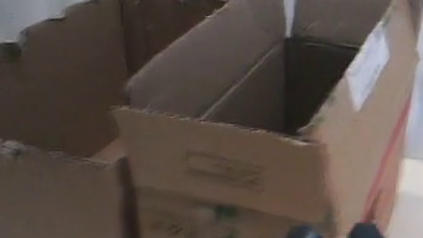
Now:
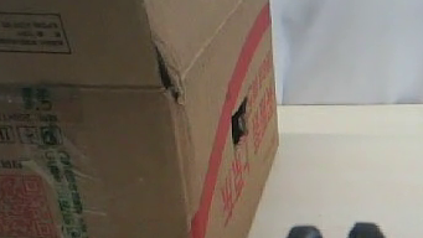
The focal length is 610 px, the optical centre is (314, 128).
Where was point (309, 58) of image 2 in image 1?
out of view
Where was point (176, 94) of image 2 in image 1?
[333, 234]
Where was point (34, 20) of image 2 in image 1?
[238, 166]
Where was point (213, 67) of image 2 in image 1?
[365, 186]
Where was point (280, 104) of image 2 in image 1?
[404, 159]
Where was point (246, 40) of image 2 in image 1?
[390, 138]
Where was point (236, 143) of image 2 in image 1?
hidden
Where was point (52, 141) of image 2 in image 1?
out of view
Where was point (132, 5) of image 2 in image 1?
[319, 172]
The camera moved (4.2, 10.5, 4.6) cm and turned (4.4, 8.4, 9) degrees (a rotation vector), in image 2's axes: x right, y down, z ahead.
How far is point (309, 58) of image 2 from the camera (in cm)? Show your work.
Same point in image 1: out of view, so can't triangulate
Estimated depth ~ 65.2 cm
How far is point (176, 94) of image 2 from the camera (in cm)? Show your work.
Same point in image 1: (333, 234)
Lens distortion: small
Corrected for the turn = (333, 234) rotated by (-4.4, -8.4, -9) degrees = (264, 286)
Parallax in y = 286 - 94 = 192 px
Pixels from centre = 286 - 128 = 158 px
Depth = (focal length * move down - pixels from centre * move ahead) / parallax = (610 * 10.5 - 158 * 4.6) / 192 = (6405 - 726.8) / 192 = 5678.2 / 192 = 29.6 cm
